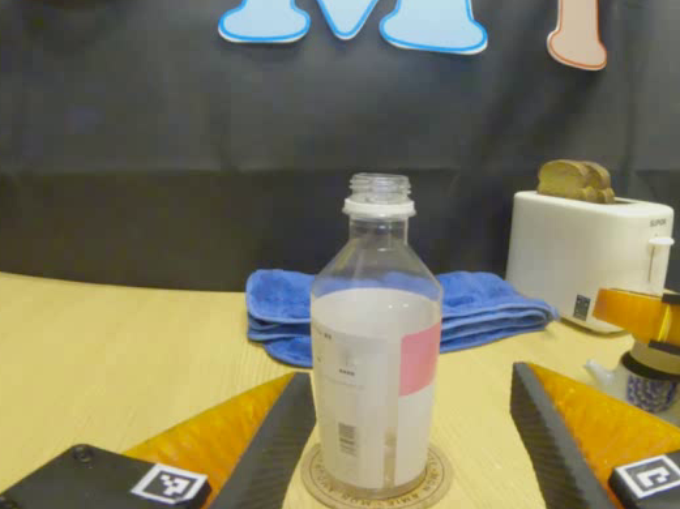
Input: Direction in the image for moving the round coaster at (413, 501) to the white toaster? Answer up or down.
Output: up
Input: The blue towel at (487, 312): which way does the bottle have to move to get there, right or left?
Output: right
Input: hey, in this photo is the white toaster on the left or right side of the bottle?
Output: right
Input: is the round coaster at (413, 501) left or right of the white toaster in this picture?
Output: left
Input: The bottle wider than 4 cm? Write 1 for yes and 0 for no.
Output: 1
